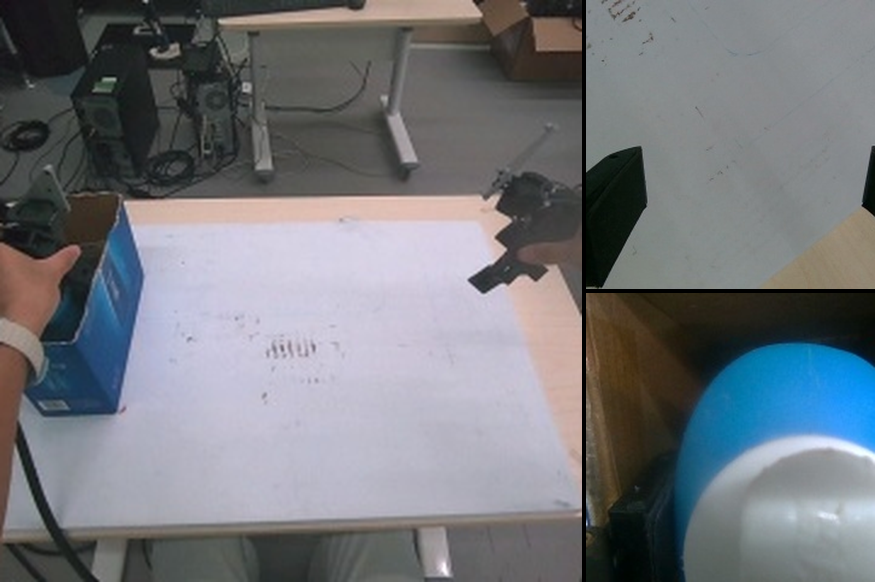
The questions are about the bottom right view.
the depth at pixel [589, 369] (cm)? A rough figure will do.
~8 centimetres
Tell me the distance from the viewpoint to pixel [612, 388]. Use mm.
~89 millimetres
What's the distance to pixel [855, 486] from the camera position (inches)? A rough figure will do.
~2 inches
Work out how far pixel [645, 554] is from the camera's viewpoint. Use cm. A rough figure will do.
~7 centimetres
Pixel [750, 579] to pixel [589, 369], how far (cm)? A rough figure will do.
~6 centimetres
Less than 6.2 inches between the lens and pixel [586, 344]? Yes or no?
yes
